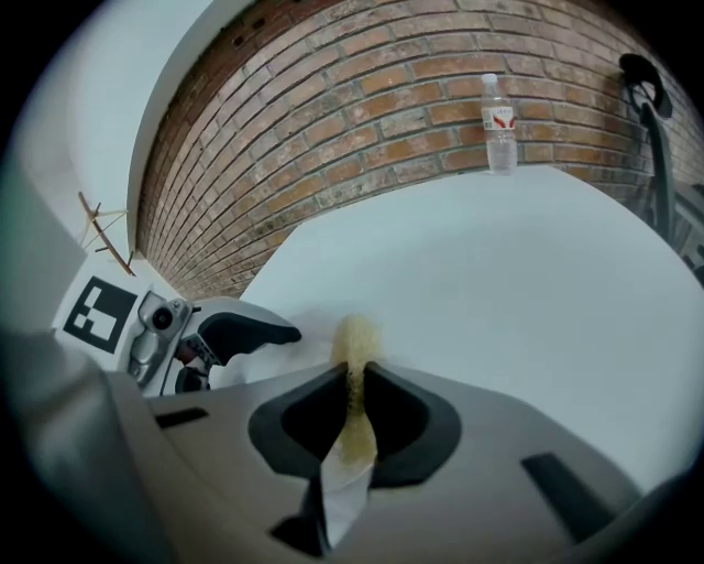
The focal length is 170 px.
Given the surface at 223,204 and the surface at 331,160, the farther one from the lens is the surface at 223,204.
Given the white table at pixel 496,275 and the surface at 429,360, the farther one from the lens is the white table at pixel 496,275.
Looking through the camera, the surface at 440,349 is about 115 millimetres away.
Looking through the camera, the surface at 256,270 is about 779 millimetres away.
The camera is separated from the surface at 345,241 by 306 millimetres.
